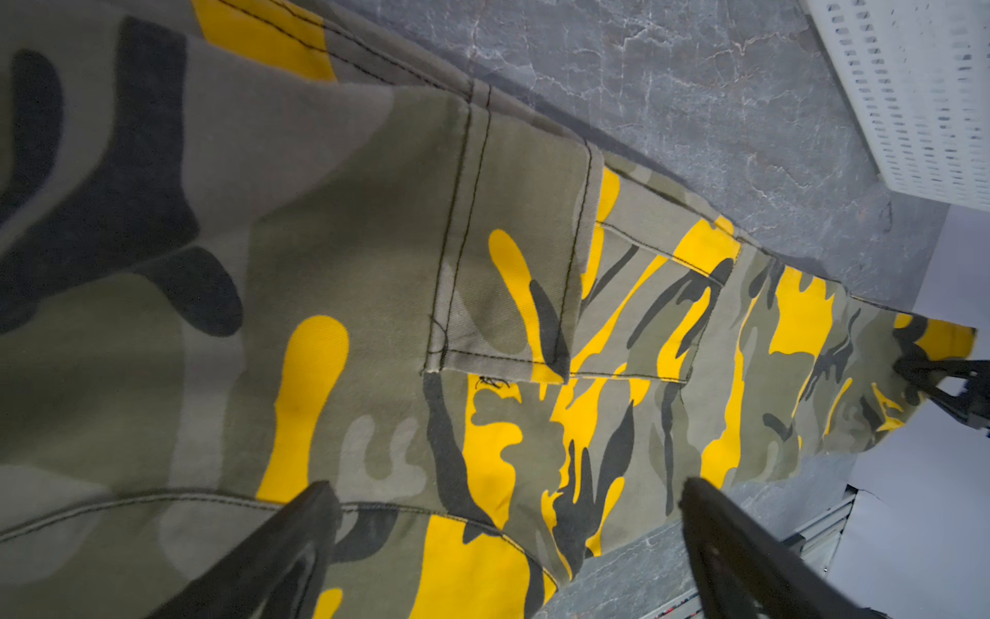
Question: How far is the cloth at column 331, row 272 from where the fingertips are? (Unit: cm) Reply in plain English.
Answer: From the fingertips, the distance to the cloth at column 331, row 272 comes to 8.8 cm.

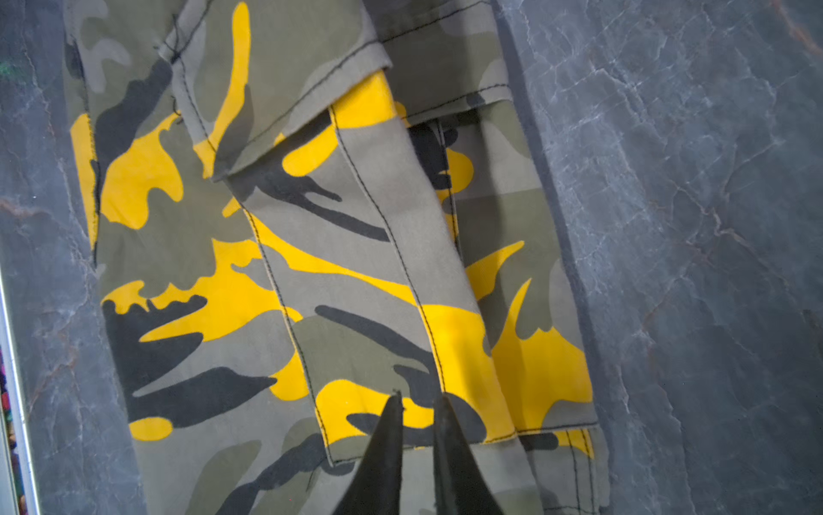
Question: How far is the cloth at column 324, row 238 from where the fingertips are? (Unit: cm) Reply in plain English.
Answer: From the fingertips, the distance to the cloth at column 324, row 238 comes to 8.4 cm.

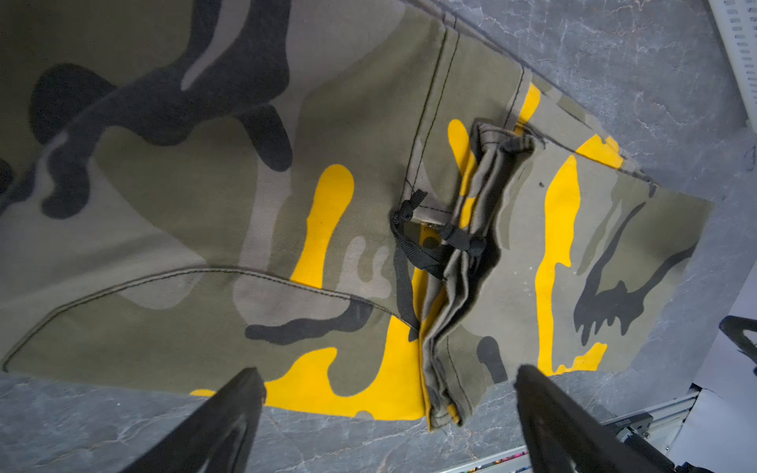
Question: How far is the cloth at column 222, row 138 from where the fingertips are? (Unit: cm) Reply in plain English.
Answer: From the fingertips, the distance to the cloth at column 222, row 138 comes to 11.8 cm.

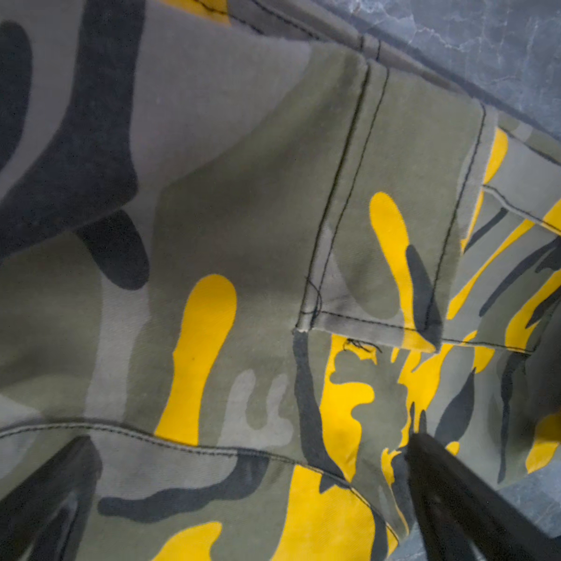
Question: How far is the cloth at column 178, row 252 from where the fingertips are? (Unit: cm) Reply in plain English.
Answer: From the fingertips, the distance to the cloth at column 178, row 252 comes to 6.5 cm.

